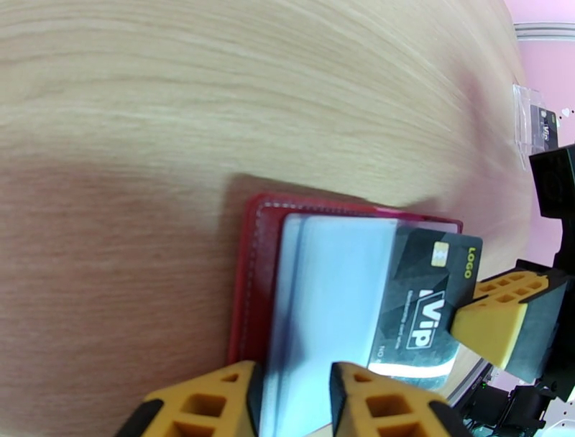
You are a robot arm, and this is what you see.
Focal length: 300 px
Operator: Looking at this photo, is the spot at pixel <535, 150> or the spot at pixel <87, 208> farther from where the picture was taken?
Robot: spot at pixel <535, 150>
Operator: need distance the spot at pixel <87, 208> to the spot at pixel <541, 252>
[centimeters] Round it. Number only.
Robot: 76
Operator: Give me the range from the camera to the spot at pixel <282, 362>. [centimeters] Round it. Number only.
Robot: 9
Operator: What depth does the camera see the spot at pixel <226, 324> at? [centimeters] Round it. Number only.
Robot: 9
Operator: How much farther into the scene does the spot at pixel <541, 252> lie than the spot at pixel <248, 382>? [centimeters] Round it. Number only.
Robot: 42
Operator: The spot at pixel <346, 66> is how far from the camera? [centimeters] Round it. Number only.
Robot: 10
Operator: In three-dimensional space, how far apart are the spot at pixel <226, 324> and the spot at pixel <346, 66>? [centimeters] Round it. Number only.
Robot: 10
